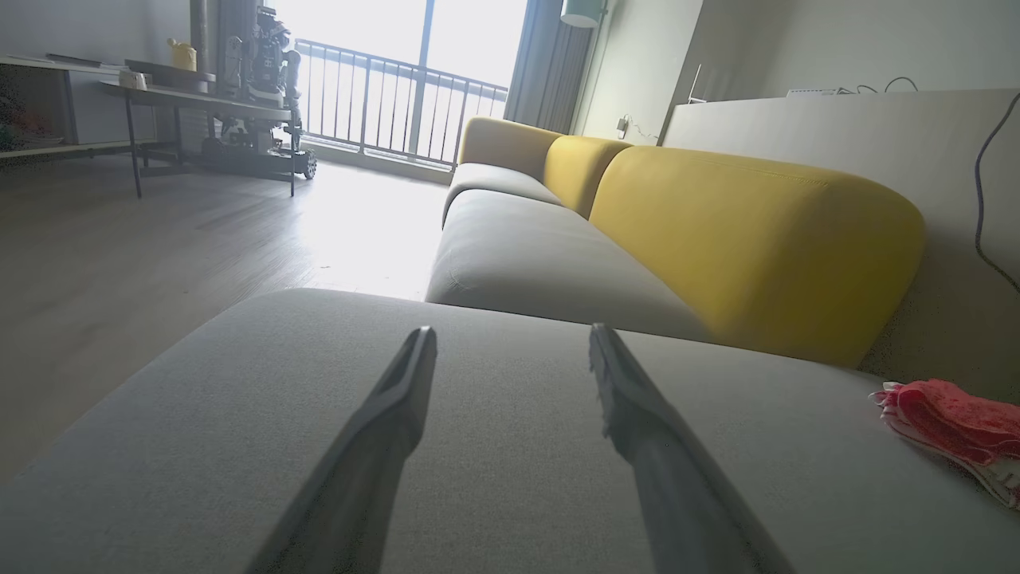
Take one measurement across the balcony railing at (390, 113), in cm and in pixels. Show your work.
True span: about 76.7 cm
Edge pixels: (382, 151), (403, 62)
Apparent span = sqrt((403 - 382)^2 + (151 - 62)^2) = 91 px
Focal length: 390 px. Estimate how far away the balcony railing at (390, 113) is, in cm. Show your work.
Depth = focal length * true span / apparent span = 390 * 76.7 / 91 = 328.7 cm
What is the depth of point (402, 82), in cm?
331.1
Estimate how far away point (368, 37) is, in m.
3.178
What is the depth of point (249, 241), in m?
1.461
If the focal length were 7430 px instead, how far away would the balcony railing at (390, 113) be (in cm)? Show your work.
Depth = focal length * true span / apparent span = 7430 * 76.7 / 91 = 6262.4 cm
